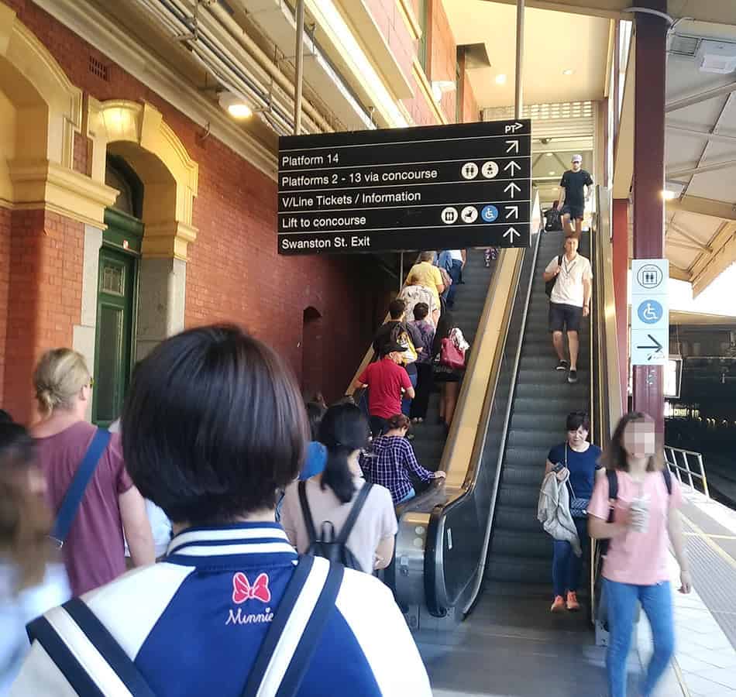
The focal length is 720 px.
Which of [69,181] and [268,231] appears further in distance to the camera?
[268,231]

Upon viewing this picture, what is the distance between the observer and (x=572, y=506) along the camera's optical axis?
5.08 metres

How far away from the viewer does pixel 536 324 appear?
1001cm

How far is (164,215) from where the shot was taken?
710 cm

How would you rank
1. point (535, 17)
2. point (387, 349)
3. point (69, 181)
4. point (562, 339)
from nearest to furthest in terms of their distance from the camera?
point (69, 181), point (387, 349), point (562, 339), point (535, 17)

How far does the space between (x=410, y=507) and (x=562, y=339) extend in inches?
172

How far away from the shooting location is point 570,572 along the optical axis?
5.30m

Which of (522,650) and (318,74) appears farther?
(318,74)

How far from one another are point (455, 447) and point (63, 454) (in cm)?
463

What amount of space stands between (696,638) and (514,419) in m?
3.61

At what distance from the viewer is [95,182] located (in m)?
5.77

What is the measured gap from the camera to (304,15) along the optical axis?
6875 millimetres

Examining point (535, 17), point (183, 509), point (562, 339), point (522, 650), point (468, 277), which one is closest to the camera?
point (183, 509)

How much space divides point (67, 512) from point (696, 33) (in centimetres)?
768

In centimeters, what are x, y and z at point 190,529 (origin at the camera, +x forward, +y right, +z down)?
(88, -22, 22)

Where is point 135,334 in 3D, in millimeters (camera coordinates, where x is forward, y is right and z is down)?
(7016, -2279, -140)

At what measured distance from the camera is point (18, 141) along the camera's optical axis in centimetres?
540

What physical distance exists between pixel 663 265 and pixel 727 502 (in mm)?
13825

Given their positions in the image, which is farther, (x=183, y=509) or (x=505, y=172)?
(x=505, y=172)

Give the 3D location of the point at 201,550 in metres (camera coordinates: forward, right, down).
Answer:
(0.85, -0.20, 0.24)

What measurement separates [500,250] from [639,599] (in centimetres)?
875

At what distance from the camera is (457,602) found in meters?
5.18

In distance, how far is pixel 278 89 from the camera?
23.3ft
